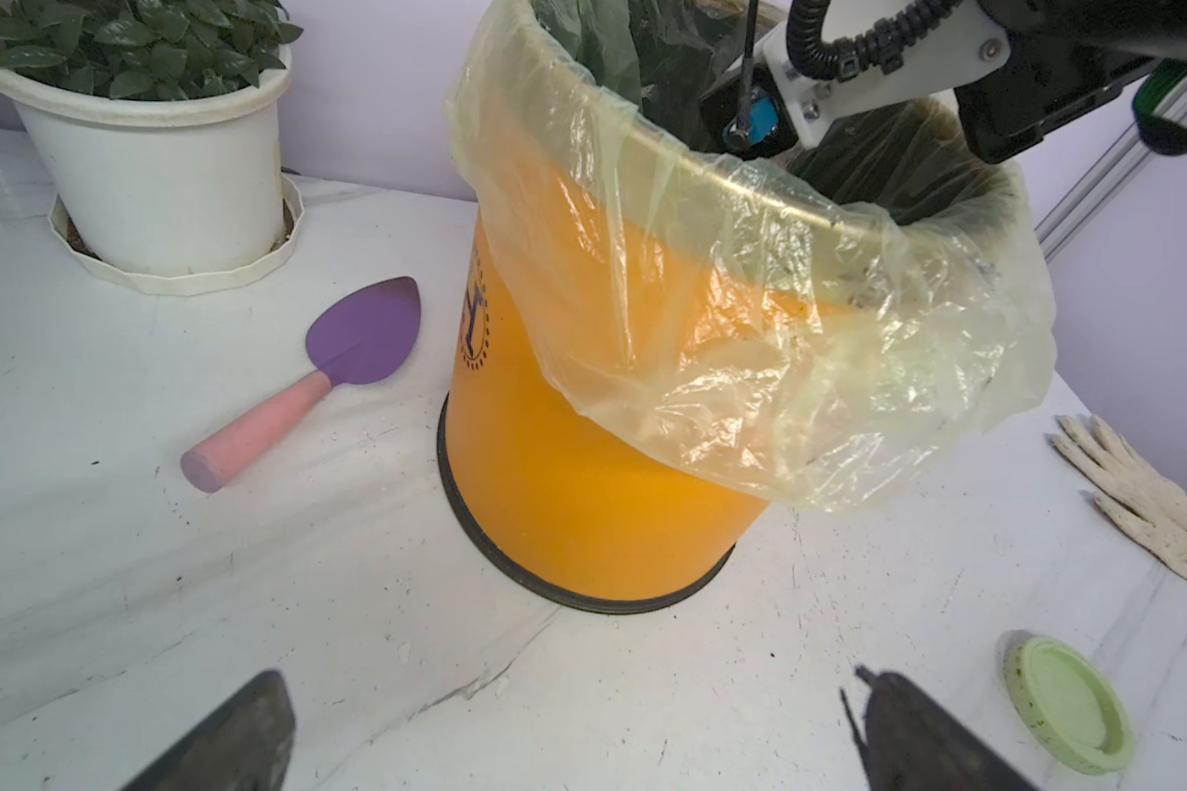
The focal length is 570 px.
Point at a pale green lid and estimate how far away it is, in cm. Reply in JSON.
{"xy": [1070, 703], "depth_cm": 39.6}
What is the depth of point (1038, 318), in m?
0.192
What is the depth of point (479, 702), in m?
0.303
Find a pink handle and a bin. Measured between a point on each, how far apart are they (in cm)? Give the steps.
Pink handle: at (262, 434), depth ~ 33.8 cm
Bin: at (579, 454), depth ~ 26.1 cm
Gap in the image plane ~ 18.9 cm
Depth gap = 33.8 - 26.1 = 7.7 cm
Total distance = sqrt(gap in the image plane**2 + depth gap**2) = sqrt(18.9**2 + 7.7**2) = 20.4 cm
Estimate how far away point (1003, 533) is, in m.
0.495
